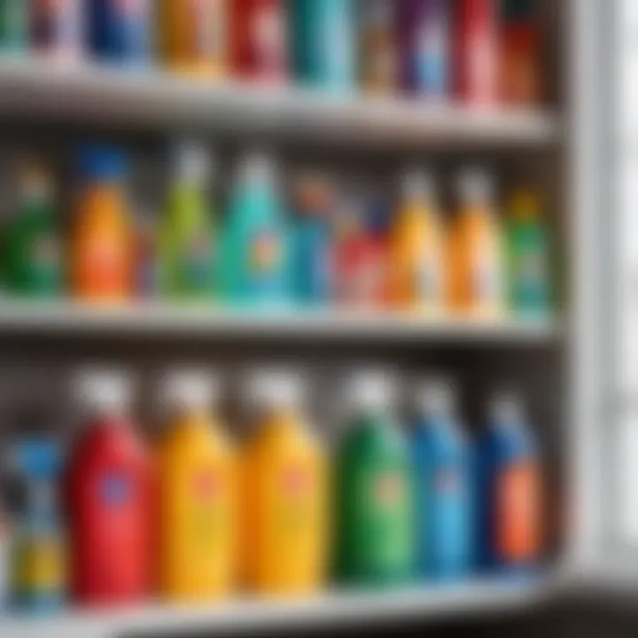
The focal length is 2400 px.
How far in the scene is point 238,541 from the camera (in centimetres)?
367

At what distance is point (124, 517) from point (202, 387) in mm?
356

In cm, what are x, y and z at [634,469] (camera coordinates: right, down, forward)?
(54, 26, 412)

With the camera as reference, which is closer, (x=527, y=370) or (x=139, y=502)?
(x=139, y=502)

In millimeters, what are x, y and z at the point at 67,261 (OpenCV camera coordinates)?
(-370, -84, 3532)

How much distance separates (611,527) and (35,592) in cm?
112

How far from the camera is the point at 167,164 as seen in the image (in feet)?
13.2

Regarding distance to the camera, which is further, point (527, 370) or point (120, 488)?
point (527, 370)

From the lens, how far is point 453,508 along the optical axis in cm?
383

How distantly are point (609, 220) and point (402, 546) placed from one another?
0.70 metres

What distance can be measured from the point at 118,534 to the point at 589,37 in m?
1.25

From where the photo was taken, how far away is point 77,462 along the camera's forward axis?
3479mm

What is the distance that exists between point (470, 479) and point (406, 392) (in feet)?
1.42

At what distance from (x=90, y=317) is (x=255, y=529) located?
447 millimetres

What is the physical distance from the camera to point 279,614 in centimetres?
357

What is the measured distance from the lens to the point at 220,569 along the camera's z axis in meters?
3.54

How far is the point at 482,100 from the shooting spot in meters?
3.98

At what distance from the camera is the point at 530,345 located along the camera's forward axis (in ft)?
13.5

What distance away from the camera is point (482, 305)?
12.9ft

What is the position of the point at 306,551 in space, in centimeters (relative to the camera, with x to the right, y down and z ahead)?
(-2, 35, 364)
